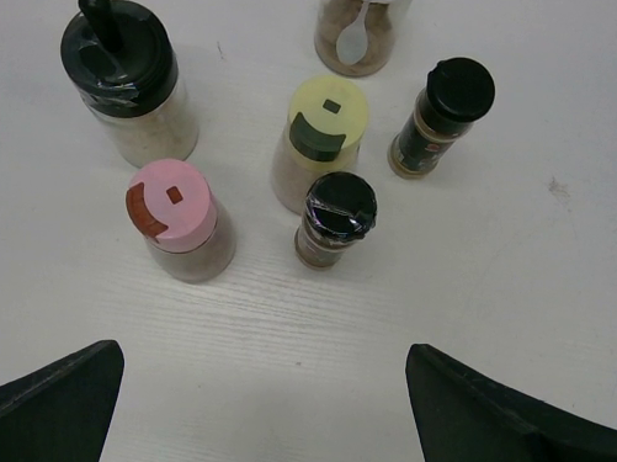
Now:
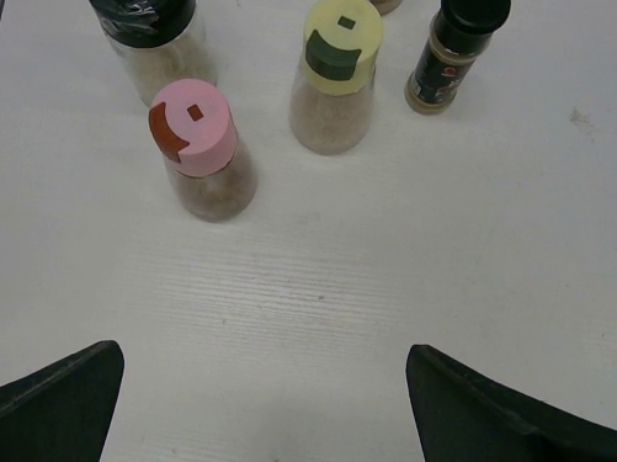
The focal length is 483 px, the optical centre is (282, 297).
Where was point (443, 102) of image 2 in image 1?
[426, 170]
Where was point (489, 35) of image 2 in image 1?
[472, 122]
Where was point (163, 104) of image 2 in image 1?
[141, 184]
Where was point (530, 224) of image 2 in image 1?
[506, 293]
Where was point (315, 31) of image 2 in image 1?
[300, 113]
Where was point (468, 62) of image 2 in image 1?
[451, 141]
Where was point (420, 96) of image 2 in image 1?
[403, 163]
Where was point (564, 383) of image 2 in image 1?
hidden
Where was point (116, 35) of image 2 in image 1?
[95, 105]
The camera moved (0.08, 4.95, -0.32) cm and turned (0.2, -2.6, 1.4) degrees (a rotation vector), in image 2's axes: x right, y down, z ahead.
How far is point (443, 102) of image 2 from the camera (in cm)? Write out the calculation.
In image 1: (426, 170)
Lens distortion: small
Without the rotation = (426, 170) rotated by (-0.2, 2.6, -1.4) degrees = (447, 166)
Parallax in y = 166 - 102 = 64 px
Pixels from centre = 166 - 297 = -131 px
Depth = (focal length * move down - pixels from centre * move ahead) / parallax = (483 * 4.95 - (-131) * (-0.32)) / 64 = (2390.85 - 41.92) / 64 = 2348.93 / 64 = 36.7 cm
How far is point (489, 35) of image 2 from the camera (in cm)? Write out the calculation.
In image 1: (472, 122)
Lens distortion: small
Without the rotation = (472, 122) rotated by (-0.2, 2.6, -1.4) degrees = (493, 116)
Parallax in y = 116 - 35 = 81 px
Pixels from centre = 116 - 297 = -181 px
Depth = (focal length * move down - pixels from centre * move ahead) / parallax = (483 * 4.95 - (-181) * (-0.32)) / 81 = (2390.85 - 57.92) / 81 = 2332.93 / 81 = 28.8 cm
